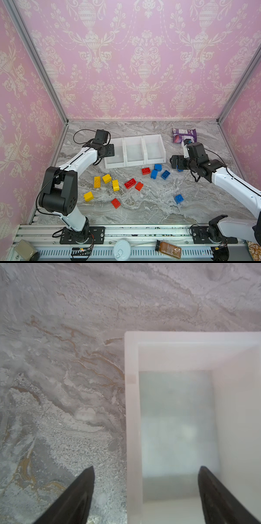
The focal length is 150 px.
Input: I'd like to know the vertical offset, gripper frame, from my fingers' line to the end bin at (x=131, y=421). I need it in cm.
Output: 2.3 centimetres up
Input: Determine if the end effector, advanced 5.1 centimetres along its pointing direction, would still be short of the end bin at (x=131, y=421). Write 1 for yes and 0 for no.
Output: 0
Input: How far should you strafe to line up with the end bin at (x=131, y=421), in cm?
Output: 1.0 centimetres to the left
